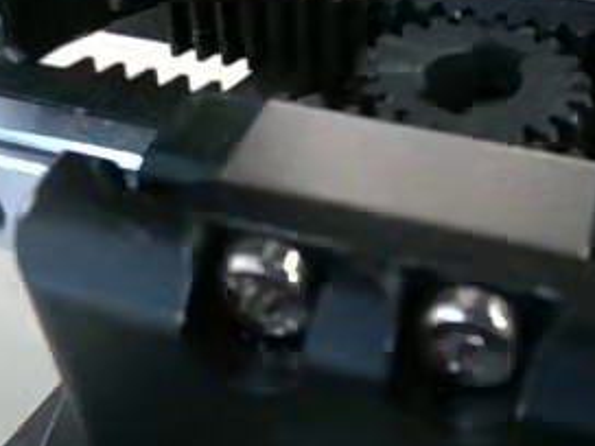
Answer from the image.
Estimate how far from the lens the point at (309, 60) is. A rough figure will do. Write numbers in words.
seventy-three millimetres
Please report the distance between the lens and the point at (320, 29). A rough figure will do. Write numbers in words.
seventy-two millimetres
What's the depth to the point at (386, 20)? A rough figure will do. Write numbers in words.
seventy millimetres
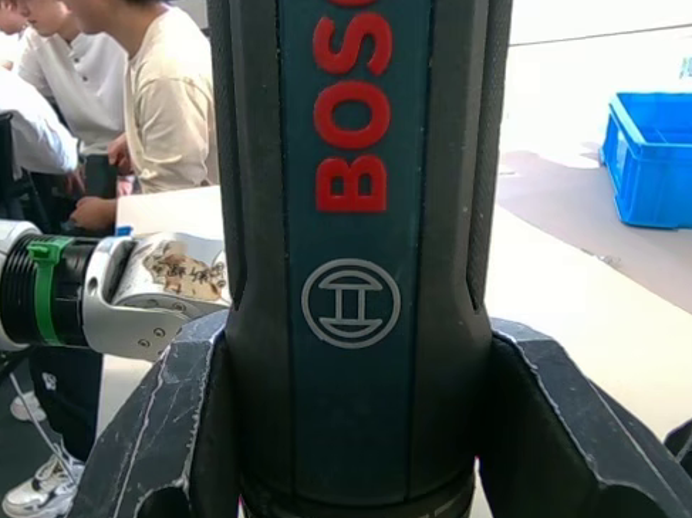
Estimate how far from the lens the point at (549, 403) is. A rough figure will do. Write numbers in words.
sixty-five millimetres
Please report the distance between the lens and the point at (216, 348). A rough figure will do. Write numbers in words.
seventy-three millimetres
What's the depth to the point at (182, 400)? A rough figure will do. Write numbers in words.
sixty-three millimetres
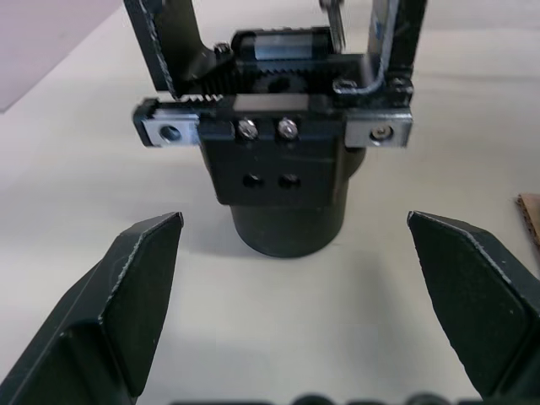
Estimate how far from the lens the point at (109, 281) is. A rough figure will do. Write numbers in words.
sixty-two millimetres
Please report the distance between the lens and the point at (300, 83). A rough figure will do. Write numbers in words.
one hundred millimetres
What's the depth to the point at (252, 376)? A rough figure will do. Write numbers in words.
ninety-six millimetres
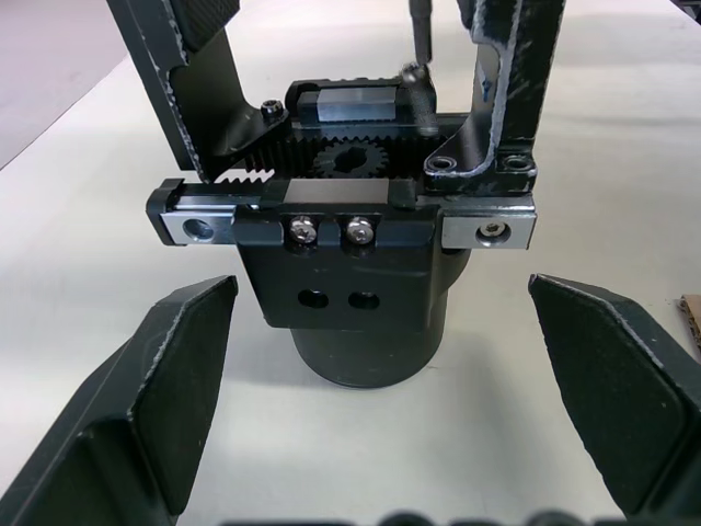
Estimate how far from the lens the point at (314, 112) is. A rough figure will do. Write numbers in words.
one hundred four millimetres
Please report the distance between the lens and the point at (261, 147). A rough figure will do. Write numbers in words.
one hundred two millimetres
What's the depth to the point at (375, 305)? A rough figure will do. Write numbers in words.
eighty-five millimetres
